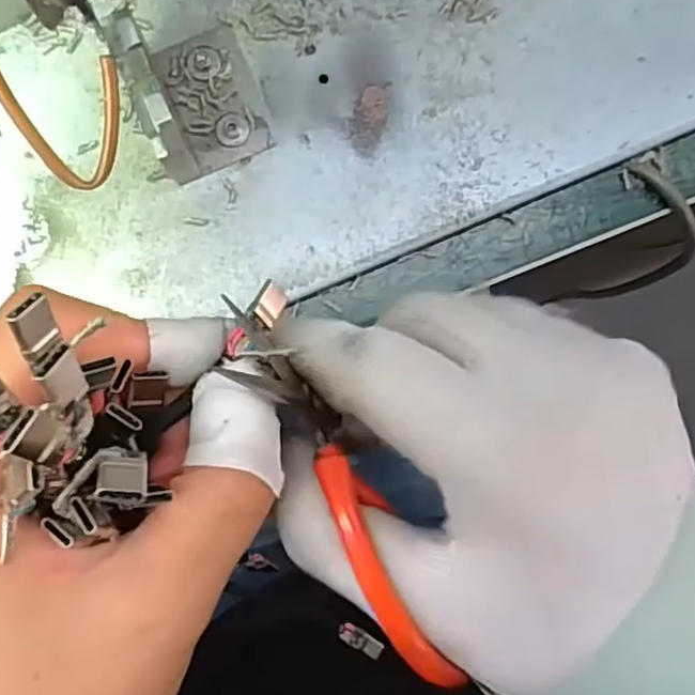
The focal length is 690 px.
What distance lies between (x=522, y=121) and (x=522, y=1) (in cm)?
4.6

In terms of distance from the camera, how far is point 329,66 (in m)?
0.258

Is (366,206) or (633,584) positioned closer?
(633,584)

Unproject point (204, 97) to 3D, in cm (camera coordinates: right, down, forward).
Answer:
(-5.3, -9.3, 25.1)

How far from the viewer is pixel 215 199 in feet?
0.835

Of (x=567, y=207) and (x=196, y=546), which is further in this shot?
(x=567, y=207)

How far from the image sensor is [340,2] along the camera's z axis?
259 mm

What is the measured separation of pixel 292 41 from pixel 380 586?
0.198 meters

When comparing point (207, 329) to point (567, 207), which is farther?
point (567, 207)

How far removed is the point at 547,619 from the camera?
0.148 m

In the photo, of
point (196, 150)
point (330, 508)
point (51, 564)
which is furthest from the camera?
point (196, 150)

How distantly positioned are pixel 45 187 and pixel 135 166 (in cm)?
3.5

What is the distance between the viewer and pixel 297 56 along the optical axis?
257 mm

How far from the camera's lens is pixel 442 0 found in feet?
0.853

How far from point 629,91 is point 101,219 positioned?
0.204 meters

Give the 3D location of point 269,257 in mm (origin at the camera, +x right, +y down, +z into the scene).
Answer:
(-29, -34, 255)

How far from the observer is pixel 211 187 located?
0.254 meters

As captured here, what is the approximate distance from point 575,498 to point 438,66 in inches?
6.98

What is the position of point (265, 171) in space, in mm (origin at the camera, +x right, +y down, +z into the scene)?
(-31, -66, 256)

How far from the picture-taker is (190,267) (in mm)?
253

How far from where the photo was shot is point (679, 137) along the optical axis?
27.0cm

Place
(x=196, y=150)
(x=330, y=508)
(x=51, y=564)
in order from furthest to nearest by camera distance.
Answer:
(x=196, y=150) → (x=330, y=508) → (x=51, y=564)

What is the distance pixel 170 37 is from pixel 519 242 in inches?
6.09
